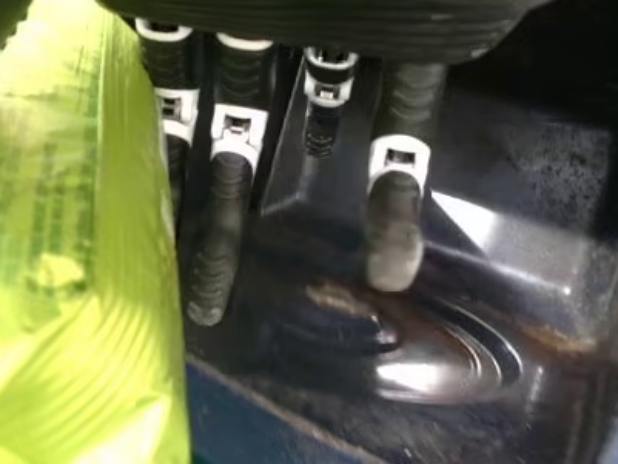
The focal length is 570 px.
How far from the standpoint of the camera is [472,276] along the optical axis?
43.1cm

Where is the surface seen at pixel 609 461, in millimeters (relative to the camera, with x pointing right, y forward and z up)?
(88, 150, -69)

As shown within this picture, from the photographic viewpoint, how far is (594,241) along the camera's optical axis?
0.388m

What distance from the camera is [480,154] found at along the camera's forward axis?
434 mm

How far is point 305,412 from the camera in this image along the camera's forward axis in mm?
194

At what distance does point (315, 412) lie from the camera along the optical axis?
19.6 cm

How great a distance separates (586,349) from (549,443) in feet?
0.567

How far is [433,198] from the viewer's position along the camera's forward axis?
45.1cm

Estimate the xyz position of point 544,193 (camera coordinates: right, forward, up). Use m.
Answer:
(0.176, 0.409, 0.027)

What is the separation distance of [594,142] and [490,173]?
0.082m

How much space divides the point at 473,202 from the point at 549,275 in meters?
0.080

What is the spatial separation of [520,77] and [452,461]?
31.3 cm

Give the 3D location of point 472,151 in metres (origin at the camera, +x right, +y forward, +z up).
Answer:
(0.128, 0.437, 0.062)

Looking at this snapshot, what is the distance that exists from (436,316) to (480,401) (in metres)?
0.119

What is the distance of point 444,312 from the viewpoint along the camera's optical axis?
1.235 ft

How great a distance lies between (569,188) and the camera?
400mm

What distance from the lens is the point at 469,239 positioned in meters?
0.436
